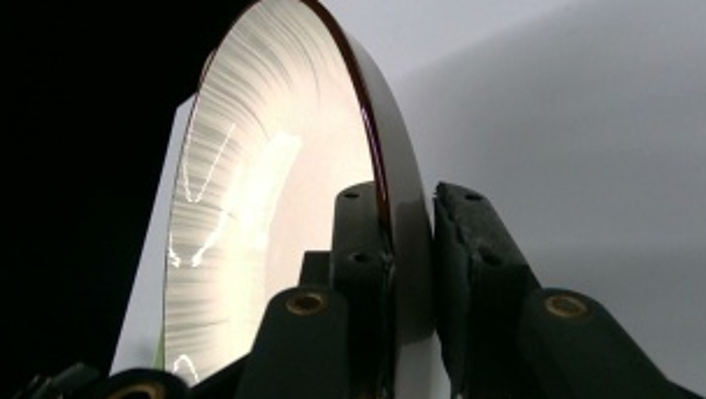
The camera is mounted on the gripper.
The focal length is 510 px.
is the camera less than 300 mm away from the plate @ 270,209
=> yes
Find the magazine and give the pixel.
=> not visible
